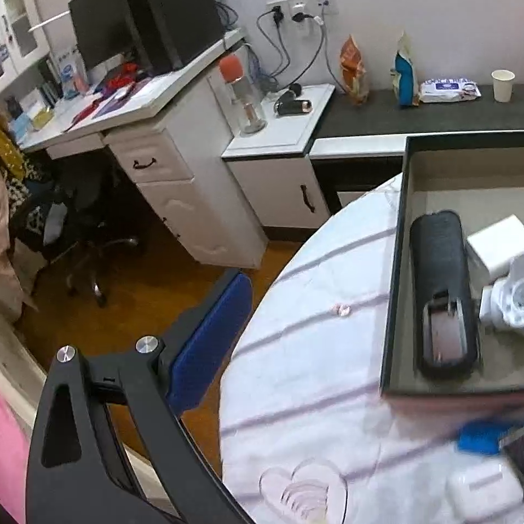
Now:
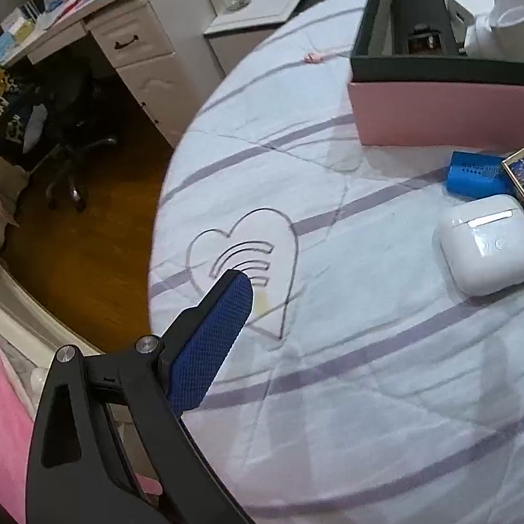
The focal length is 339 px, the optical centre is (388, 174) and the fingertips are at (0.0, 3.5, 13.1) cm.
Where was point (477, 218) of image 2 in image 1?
[477, 480]
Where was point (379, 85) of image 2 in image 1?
[405, 398]
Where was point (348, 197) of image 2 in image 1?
[382, 456]
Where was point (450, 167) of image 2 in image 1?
[461, 437]
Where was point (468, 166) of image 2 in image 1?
[476, 435]
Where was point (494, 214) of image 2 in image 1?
[489, 477]
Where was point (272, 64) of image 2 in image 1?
[303, 309]
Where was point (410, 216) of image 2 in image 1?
[428, 470]
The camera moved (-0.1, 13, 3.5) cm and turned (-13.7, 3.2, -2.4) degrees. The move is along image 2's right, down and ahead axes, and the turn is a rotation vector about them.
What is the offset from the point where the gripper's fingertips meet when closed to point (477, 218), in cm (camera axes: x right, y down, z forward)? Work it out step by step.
Same point in image 1: (477, 480)
Lens distortion: too large to triangulate
Depth by eye ≈ 14.2 cm
Right of the camera ≈ 3.9 cm
Down from the camera ≈ 1.9 cm
Offset = (right, down, depth) - fingertips = (3.9, 1.9, 14.2) - (0.0, 3.5, 13.1) = (3.9, -1.6, 1.1) cm
Between the fingers? maybe
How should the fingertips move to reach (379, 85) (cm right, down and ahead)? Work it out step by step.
Same point in image 1: (405, 398)
Lens distortion: too large to triangulate
Depth by eye ≈ 15.7 cm
Right of the camera = (x - centre x) · depth / focal length = (379 - 388) · 15.7 / 339 = -0.4 cm
Down from the camera = (y - centre y) · depth / focal length = (85 - 174) · 15.7 / 339 = -4.1 cm
Offset = (right, down, depth) - fingertips = (-0.4, -4.1, 15.7) - (0.0, 3.5, 13.1) = (-0.4, -7.6, 2.6) cm
Between the fingers? no
